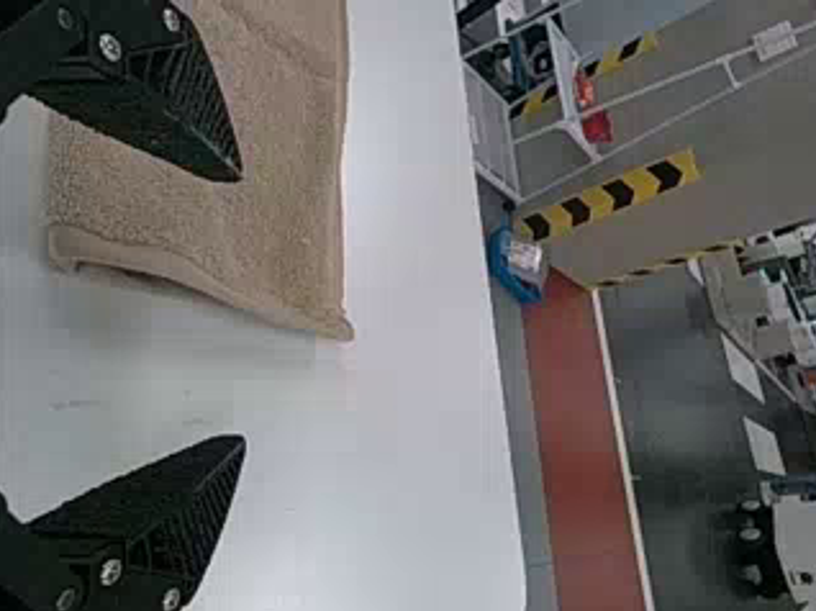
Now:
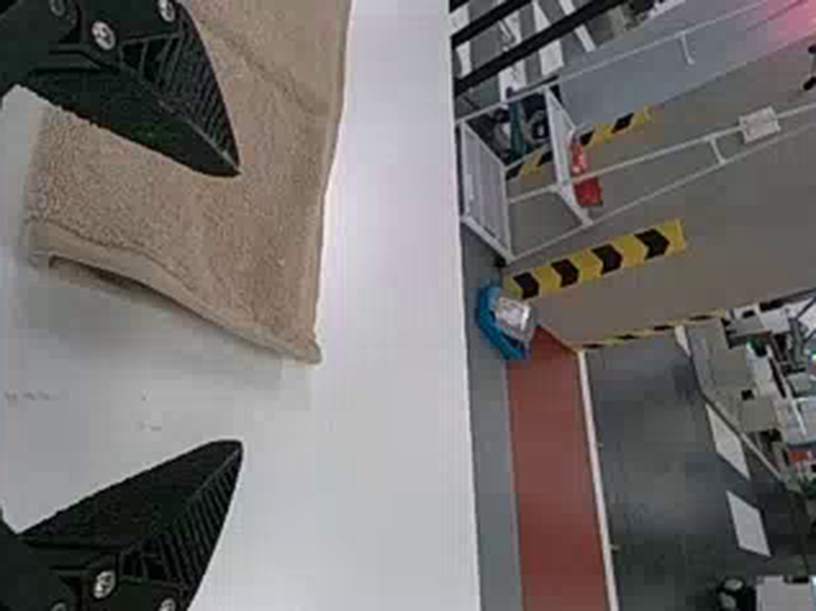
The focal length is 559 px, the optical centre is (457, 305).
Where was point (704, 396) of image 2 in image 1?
[718, 325]
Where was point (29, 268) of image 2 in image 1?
[55, 273]
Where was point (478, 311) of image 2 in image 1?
[490, 257]
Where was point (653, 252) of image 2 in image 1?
[665, 185]
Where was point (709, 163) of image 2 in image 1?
[722, 87]
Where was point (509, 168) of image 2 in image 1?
[512, 106]
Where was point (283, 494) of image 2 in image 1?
[328, 472]
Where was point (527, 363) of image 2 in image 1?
[542, 305]
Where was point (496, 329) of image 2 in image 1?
[509, 274]
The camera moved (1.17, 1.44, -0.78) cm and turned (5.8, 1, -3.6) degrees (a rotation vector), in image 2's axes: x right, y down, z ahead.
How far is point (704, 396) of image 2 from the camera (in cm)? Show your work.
In image 1: (718, 325)
Lens distortion: small
With the camera's turn undone = (718, 325) rotated by (-5.8, -1, 3.6) degrees = (705, 398)
Parallax in y = 398 - 396 = 2 px, too small to triangulate
Estimated depth ≈ 630.9 cm
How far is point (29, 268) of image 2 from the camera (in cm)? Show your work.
In image 1: (55, 273)
Lens distortion: small
With the camera's turn undone = (55, 273) rotated by (-5.8, -1, 3.6) degrees = (42, 304)
Parallax in y = 304 - 268 = 36 px
Pixels from centre = 304 - 305 = -1 px
Depth = (focal length · move down - pixels from centre · move ahead) / parallax = (559 · 1.44 - (-1) · (-0.78)) / 36 = (804.96 - 0.78) / 36 = 804.18 / 36 = 22.3 cm
